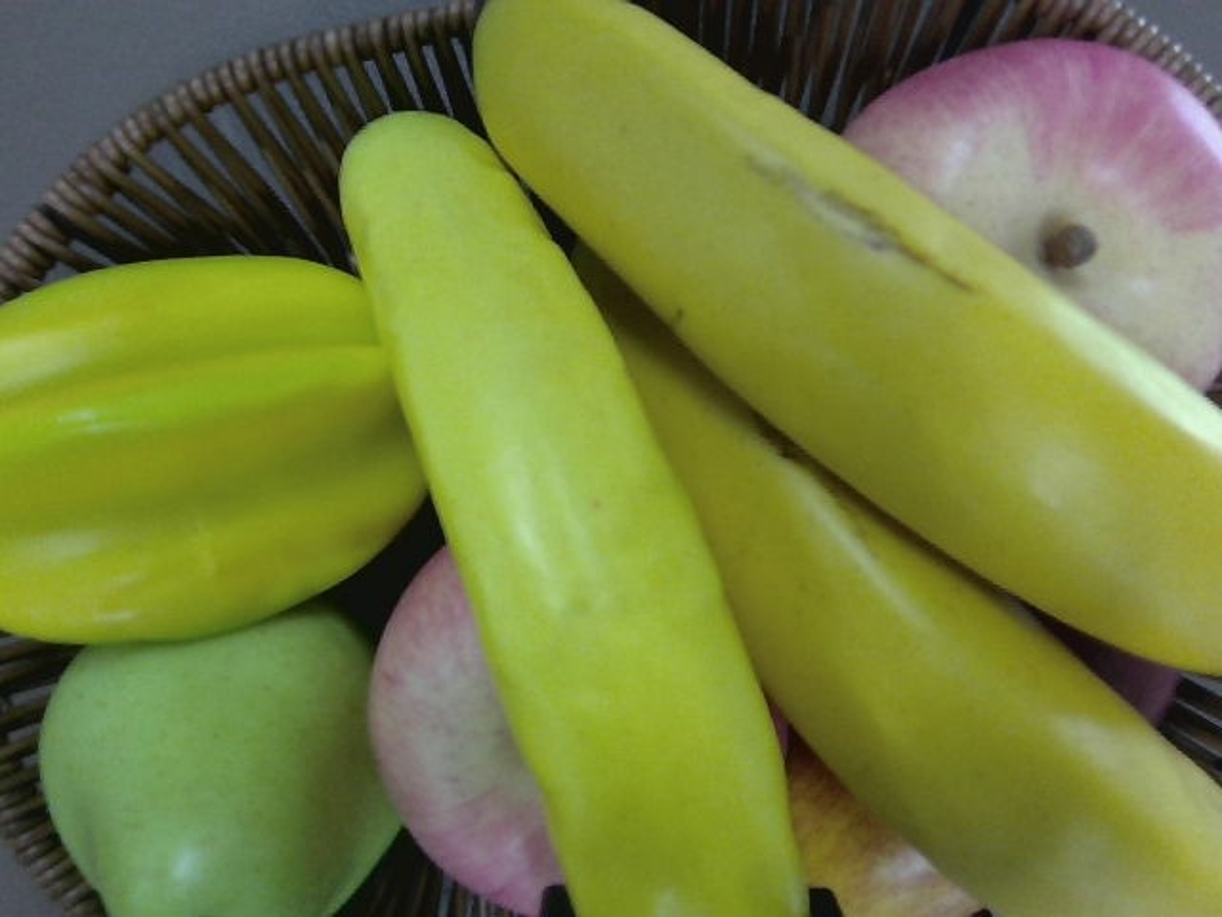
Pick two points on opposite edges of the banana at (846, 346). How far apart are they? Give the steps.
True span ~ 3.9 cm
Endpoints: (786, 433), (942, 211)
Span in the image = sqrt((942 - 786)**2 + (433 - 211)**2) = 271 px
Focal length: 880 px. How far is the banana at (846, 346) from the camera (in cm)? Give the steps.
Distance from the camera = focal length * true span / span in the image = 880 * 3.9 / 271 = 12.7 cm
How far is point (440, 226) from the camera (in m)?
0.14
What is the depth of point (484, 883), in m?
0.16
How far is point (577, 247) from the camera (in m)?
0.17
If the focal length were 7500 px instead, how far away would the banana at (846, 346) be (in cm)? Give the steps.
Distance from the camera = focal length * true span / span in the image = 7500 * 3.9 / 271 = 107.9 cm
